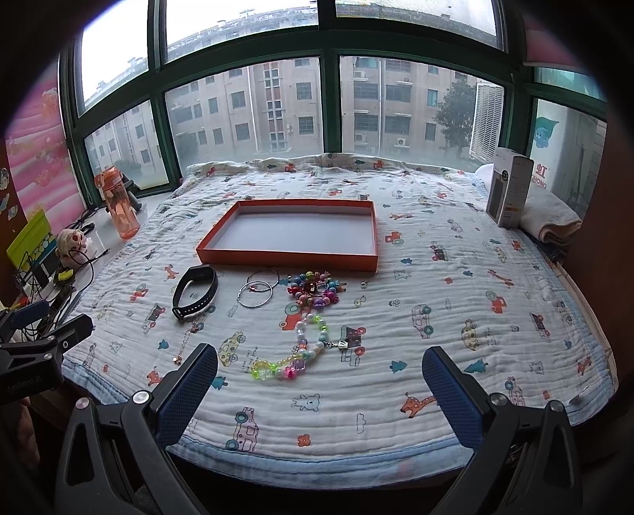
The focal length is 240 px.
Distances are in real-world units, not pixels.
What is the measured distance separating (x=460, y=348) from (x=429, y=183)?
537 millimetres

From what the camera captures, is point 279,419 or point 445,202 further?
point 445,202

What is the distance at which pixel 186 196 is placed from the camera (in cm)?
66.2

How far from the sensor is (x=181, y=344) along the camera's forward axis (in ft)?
0.89

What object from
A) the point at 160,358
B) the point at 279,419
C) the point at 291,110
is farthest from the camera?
the point at 291,110

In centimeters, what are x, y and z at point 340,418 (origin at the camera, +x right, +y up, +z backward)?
(2.1, -13.6, -20.1)

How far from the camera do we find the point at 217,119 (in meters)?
0.67

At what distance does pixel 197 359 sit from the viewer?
0.290ft

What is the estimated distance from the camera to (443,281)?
33.9 centimetres

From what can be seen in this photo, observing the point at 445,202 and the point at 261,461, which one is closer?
the point at 261,461

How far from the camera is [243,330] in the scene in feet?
0.95

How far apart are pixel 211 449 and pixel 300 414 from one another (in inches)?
3.82

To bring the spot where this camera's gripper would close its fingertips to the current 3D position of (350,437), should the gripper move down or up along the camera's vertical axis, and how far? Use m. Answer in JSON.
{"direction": "down", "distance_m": 0.111}

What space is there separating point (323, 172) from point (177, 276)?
50.2 centimetres

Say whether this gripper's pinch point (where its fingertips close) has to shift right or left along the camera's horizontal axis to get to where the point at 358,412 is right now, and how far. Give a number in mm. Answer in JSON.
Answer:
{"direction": "right", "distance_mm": 38}

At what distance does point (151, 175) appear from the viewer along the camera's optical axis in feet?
2.63

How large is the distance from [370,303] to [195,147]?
0.85 meters

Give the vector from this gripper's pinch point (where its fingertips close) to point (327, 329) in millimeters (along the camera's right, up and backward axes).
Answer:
(9, -30, -157)

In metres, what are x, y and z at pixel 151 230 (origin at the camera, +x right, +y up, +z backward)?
(-0.442, 0.115, -0.529)

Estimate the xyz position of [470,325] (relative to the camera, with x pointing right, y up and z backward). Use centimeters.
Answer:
(20.0, -6.7, -27.2)

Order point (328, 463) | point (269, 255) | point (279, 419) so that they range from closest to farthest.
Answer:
point (328, 463) → point (279, 419) → point (269, 255)

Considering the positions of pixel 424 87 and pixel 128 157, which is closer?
pixel 424 87

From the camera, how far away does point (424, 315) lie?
0.29 metres

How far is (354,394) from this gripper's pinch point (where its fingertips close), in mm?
129

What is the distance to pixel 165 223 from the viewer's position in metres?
0.54

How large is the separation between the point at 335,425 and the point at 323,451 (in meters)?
0.03

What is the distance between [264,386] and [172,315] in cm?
18.9
